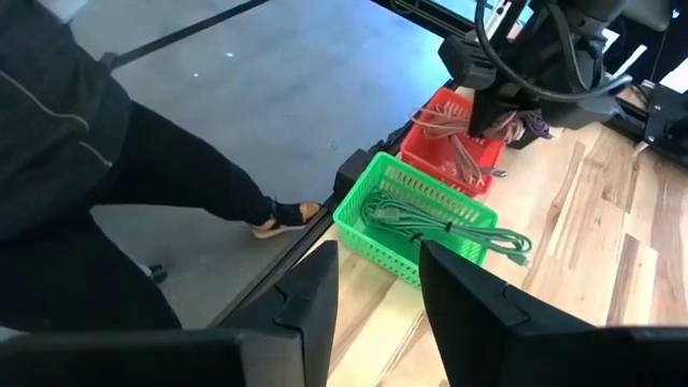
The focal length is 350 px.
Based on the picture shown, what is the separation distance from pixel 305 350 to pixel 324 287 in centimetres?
1.7

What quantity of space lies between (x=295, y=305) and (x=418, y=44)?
2.376 m

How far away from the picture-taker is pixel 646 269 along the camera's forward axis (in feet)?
1.479

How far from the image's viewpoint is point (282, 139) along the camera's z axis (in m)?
1.562

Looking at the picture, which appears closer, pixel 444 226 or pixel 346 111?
pixel 444 226

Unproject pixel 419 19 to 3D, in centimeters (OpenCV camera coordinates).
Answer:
(14.2, -35.9, 71.4)

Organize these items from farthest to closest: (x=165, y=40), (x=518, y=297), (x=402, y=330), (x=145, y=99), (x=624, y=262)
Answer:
(x=165, y=40)
(x=145, y=99)
(x=624, y=262)
(x=402, y=330)
(x=518, y=297)

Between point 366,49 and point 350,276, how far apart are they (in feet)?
6.338

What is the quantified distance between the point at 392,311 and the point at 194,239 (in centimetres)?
106.9

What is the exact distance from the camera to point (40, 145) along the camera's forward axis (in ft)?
1.246

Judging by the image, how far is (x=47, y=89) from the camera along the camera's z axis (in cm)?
37.6

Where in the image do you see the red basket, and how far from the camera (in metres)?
(445, 131), 0.472 metres

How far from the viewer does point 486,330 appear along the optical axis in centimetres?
6.4

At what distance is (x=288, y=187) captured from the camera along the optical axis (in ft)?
4.668

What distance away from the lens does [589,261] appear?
443 millimetres

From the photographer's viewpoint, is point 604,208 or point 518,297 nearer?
point 518,297

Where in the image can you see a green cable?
(440, 224)

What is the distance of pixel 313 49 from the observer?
197.6 centimetres

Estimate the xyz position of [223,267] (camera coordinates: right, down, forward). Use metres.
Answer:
(-0.441, 0.251, 1.202)
